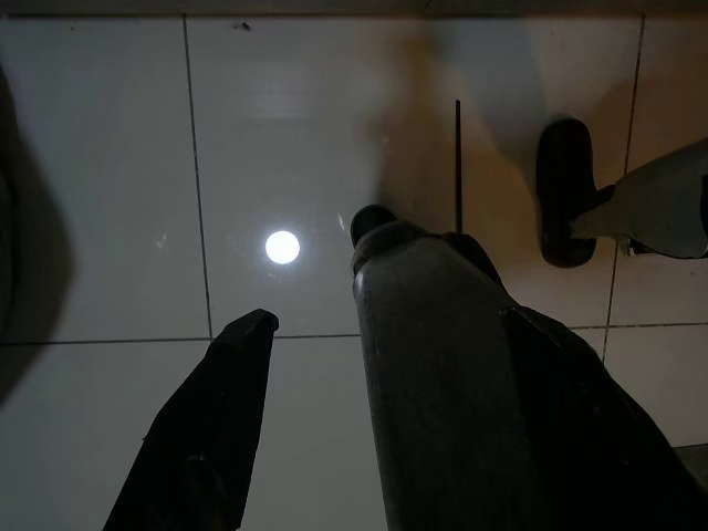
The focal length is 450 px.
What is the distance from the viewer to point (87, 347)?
588mm

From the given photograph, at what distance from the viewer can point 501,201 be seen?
1.886 feet

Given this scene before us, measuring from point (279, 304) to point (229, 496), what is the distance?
1.760 ft

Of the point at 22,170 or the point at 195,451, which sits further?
the point at 22,170

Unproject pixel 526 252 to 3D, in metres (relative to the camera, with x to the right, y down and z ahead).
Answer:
(0.217, -0.016, 0.588)

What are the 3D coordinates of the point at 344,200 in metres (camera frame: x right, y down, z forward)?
(-0.018, -0.082, 0.575)

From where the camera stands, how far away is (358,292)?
0.708 feet

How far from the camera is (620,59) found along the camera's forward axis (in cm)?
55.3

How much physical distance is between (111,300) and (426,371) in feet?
1.860

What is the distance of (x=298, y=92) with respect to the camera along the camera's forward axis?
547mm

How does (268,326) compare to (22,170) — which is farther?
(22,170)

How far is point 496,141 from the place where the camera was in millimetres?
562

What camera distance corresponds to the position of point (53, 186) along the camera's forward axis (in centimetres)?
53.4

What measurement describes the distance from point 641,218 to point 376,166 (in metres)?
0.295

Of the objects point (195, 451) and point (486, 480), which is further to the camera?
point (486, 480)

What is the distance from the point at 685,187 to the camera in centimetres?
33.1

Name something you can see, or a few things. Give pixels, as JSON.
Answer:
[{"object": "pale tiled floor", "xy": [112, 166]}]

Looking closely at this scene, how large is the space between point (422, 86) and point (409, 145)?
70mm
